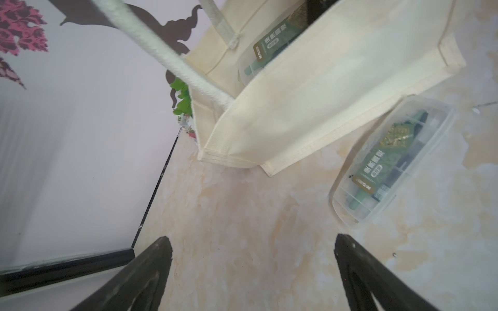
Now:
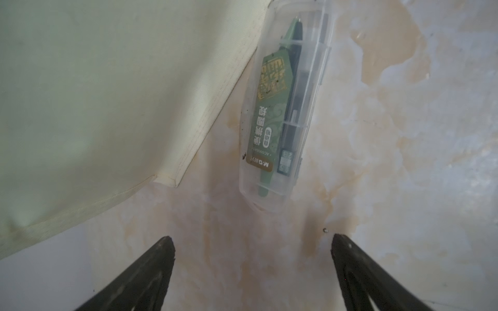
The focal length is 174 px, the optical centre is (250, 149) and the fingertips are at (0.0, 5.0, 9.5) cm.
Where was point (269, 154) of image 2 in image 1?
[374, 182]
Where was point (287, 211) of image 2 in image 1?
[365, 228]
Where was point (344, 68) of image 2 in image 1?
[450, 151]
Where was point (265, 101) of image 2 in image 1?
[384, 149]
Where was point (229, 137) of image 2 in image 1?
[334, 159]
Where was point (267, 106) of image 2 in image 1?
[384, 152]
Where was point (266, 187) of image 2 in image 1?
[361, 203]
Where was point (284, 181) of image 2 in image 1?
[374, 205]
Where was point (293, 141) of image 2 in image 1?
[395, 181]
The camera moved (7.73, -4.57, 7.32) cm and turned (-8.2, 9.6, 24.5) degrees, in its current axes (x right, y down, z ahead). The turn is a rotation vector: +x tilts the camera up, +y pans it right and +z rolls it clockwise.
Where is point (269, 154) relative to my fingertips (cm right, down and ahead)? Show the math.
Same point in image 1: (374, 182)
Lens distortion: small
Without the rotation = (374, 182) rotated by (8.2, -9.6, -24.5) degrees = (333, 112)
Disparity in x = 333 − 269 = 64 px
Pixels from centre = 333 − 250 = 83 px
Depth = (focal length × move right − pixels from centre × move ahead) / disparity = (174 × 7.73 − 83 × 7.32) / 64 = (1345.02 − 607.56) / 64 = 737.46 / 64 = 11.5 cm
Right of the camera = (x − centre x) × depth / focal length = (269 − 250) × 11.5 / 174 = 1.3 cm
Down from the camera = (y − centre y) × depth / focal length = (154 − 149) × 11.5 / 174 = 0.3 cm
Offset = (right, down, depth) − fingertips = (1.3, 0.3, 11.5) − (0.0, 5.0, 9.5) = (1.3, -4.7, 2.0) cm
Between the fingers? no
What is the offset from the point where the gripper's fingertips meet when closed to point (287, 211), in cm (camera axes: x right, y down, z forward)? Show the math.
Same point in image 1: (365, 228)
Lens distortion: small
Without the rotation = (365, 228) rotated by (8.2, -9.6, -24.5) degrees = (339, 153)
Disparity in y = 153 − 211 = -58 px
Pixels from centre = 153 − 149 = 4 px
Depth = (focal length × move down − pixels from centre × move ahead) / disparity = (174 × (-4.57) − 4 × 7.32) / (-58) = (-795.18 − 29.28) / (-58) = -824.46 / (-58) = 14.2 cm
Right of the camera ≈ 3.0 cm
Down from the camera ≈ 4.7 cm
Offset = (right, down, depth) − fingertips = (3.0, 4.7, 14.2) − (0.0, 5.0, 9.5) = (3.0, -0.3, 4.7) cm
Between the fingers? no
